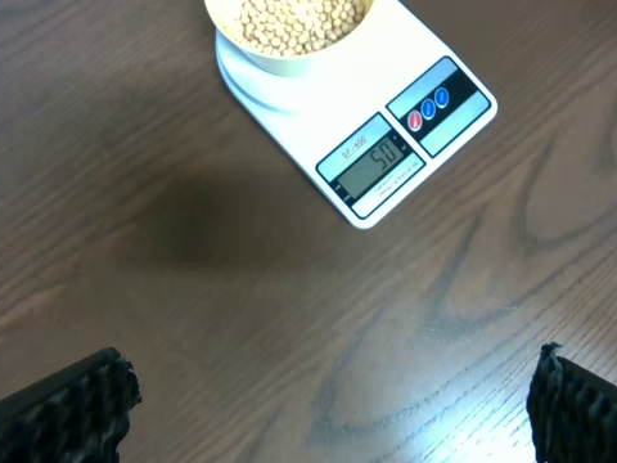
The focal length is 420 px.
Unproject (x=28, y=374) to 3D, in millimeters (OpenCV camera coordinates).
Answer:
(-209, 108, 324)

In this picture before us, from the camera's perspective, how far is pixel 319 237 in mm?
326

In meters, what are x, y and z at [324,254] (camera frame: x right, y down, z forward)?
(0.013, 0.017, 0.323)

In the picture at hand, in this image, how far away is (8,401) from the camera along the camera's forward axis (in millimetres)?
69

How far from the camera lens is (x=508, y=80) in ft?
1.109

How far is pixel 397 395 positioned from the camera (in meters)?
0.298

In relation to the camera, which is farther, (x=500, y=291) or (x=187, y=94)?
(x=187, y=94)

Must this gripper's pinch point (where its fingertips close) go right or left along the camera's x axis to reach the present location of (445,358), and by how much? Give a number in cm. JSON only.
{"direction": "right", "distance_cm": 9.5}

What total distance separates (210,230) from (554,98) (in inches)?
11.87

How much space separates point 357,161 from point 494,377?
0.188 m

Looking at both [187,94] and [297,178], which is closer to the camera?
[297,178]

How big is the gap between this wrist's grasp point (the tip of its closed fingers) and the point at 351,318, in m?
0.221

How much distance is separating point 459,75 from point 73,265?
13.32 inches

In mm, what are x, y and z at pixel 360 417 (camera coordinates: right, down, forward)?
(38, 134, 298)

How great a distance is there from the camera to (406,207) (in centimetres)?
32.4

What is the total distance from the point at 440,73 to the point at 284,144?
13.5 centimetres

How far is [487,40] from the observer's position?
0.346 m

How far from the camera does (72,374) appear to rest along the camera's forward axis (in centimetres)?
8.0

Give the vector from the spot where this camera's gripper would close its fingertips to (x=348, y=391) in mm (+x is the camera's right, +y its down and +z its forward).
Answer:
(24, 82, 207)

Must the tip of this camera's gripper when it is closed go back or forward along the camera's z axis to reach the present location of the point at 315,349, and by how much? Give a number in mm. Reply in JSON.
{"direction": "forward", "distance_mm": 214}

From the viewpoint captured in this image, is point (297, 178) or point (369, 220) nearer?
point (369, 220)

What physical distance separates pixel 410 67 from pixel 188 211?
20.9 cm

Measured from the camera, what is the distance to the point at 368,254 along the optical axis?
0.320 metres

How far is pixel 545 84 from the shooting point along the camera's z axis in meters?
0.334

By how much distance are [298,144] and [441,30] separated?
166 mm
